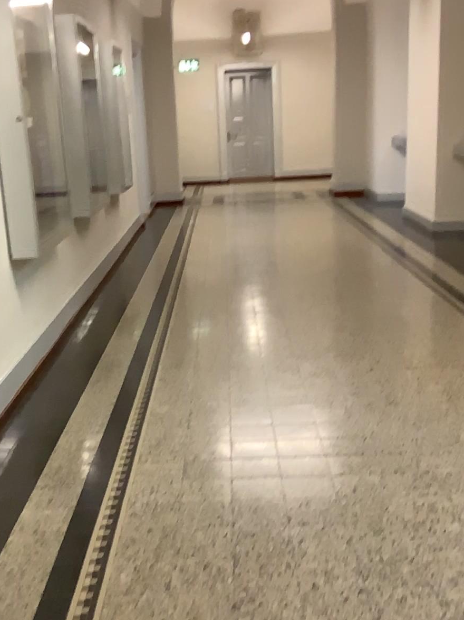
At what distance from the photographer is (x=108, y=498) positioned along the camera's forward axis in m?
3.24

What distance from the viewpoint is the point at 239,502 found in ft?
10.4

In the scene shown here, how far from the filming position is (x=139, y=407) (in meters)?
4.28

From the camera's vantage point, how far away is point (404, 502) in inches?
122

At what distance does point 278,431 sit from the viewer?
3.88 m

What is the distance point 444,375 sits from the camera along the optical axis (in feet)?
14.9

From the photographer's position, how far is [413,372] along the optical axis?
4.63 meters

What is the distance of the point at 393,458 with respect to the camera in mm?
3505

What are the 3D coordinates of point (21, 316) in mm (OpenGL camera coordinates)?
(-1172, -35, -4594)

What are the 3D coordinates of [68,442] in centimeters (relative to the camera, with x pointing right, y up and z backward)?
(-76, -62, -383)

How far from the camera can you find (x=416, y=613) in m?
2.43
